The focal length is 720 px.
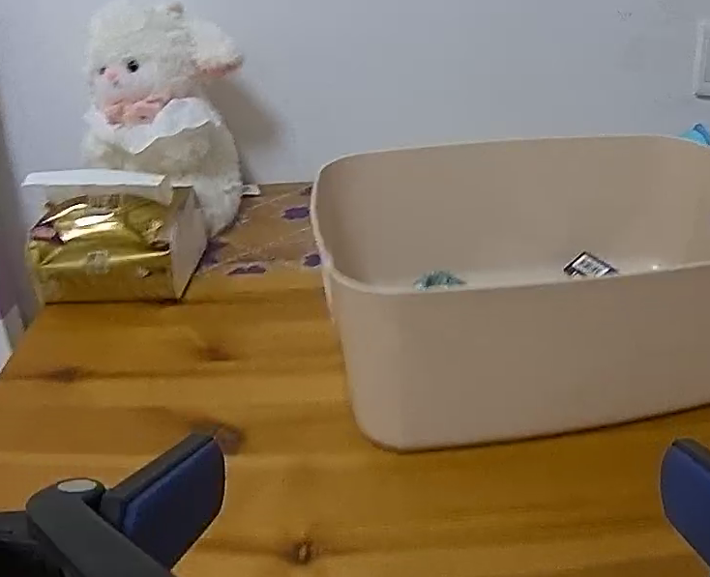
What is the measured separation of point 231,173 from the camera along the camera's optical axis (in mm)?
714

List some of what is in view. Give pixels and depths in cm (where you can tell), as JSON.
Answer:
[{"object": "beige plastic basket", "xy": [571, 358], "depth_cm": 37.3}, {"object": "white plush lamb", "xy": [155, 116], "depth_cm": 63.6}, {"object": "gold tissue pack", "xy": [111, 251], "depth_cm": 57.5}, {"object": "green scrunchie", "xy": [440, 280]}, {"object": "dark packet", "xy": [590, 266]}, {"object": "wooden table", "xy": [271, 377], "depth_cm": 49.5}]

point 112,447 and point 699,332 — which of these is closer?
point 699,332

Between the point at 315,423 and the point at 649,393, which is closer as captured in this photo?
the point at 649,393

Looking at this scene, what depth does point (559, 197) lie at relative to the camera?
543mm

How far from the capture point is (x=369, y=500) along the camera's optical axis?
39.0 cm

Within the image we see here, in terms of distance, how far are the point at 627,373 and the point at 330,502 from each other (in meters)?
0.182

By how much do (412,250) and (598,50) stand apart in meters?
0.355

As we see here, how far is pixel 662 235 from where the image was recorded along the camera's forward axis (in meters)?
0.552

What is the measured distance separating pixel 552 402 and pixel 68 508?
1.106 feet

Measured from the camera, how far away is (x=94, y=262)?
57.2cm

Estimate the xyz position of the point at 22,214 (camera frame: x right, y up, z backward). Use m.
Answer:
(-0.395, 0.084, -0.788)

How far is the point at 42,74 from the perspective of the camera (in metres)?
0.729

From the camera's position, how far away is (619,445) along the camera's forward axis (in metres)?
0.407

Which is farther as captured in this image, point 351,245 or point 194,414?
point 351,245

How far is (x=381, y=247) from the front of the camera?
55.0 cm

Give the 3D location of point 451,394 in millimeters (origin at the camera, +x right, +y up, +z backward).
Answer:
(51, -57, -384)

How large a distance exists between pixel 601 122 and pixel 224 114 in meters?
0.416
